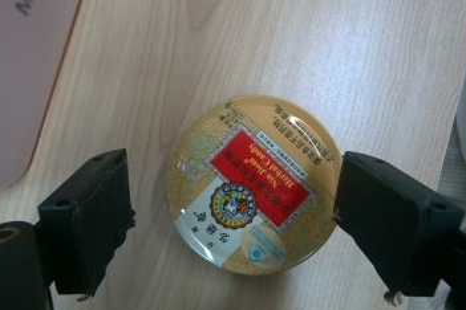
In the real world, how wide is the round candy tin seen at [252, 174], in meters?
It measures about 0.063 m.
What is the distance between the camera and the round candy tin seen at [252, 174], in meters?
The depth is 0.111 m.
